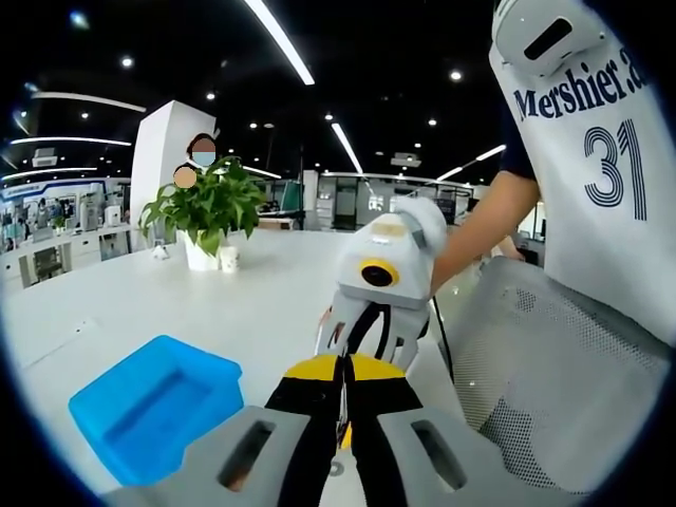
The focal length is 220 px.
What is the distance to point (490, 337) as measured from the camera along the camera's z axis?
0.227 m

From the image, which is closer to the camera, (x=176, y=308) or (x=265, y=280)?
(x=176, y=308)

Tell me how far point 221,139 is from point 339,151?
275.9 centimetres

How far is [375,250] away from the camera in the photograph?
0.502 ft

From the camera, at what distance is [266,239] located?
1.298 m

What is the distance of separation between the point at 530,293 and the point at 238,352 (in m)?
0.390

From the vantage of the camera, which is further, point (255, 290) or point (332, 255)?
point (332, 255)

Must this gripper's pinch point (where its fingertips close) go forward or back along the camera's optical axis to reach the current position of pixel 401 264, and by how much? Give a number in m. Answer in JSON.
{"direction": "forward", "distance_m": 0.036}

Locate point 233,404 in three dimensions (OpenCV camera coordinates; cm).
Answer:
(-10.6, 14.6, 16.4)

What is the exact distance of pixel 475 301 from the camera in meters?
0.282

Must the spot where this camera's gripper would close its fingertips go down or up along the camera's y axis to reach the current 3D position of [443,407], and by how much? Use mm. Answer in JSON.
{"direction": "down", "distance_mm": 108}

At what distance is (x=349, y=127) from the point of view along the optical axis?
3884mm

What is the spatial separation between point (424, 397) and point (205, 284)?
0.536 m

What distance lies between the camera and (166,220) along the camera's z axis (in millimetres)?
500

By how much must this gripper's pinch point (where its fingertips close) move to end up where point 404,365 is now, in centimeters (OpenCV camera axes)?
(4.7, 3.3, 4.7)

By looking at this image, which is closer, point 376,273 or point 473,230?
point 376,273

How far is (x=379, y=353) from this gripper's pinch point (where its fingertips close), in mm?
67

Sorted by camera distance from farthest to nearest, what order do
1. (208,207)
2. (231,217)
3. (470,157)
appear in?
(470,157), (231,217), (208,207)

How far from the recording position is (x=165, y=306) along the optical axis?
0.343 m

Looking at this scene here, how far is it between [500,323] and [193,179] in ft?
2.537

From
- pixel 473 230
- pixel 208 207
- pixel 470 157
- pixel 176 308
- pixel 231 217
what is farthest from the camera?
pixel 470 157

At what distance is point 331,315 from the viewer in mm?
195

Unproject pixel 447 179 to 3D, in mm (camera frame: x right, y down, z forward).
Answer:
(2723, -1977, 5104)

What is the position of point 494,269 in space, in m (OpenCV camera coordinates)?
(0.219, 0.021, 0.266)

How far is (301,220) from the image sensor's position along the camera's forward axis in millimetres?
1953

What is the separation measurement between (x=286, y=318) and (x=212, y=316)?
0.142 meters

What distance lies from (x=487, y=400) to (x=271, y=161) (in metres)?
1.782
